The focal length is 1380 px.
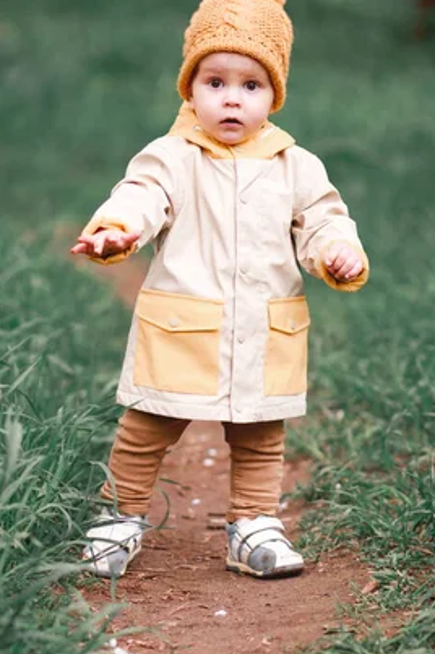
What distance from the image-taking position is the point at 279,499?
12.6 feet

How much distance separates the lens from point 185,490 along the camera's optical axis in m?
4.04

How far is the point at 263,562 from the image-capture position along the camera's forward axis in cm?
327

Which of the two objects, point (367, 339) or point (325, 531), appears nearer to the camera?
point (325, 531)

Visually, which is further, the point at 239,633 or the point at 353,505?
the point at 353,505

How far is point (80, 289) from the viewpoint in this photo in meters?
5.31

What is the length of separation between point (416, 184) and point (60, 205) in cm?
188

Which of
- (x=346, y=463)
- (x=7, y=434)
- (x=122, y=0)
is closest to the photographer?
(x=7, y=434)

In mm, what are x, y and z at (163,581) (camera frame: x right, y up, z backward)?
(-129, -607, -3277)

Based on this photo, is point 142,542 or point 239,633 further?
point 142,542

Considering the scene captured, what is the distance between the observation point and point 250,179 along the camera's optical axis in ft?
10.6

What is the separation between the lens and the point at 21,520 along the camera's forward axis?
2.77 metres

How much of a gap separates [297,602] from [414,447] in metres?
0.89

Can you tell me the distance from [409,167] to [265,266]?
15.0ft

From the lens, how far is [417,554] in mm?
3211

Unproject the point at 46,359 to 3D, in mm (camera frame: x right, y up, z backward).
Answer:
(-477, -90, -3843)

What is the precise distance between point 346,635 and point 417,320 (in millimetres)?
2140

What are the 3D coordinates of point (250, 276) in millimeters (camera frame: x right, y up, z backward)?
(77, 116, -3215)

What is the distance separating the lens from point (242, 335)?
3.21m

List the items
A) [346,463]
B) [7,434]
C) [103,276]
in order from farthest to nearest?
[103,276]
[346,463]
[7,434]

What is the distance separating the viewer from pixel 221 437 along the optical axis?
454 centimetres

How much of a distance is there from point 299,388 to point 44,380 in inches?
33.5

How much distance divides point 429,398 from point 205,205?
1183mm
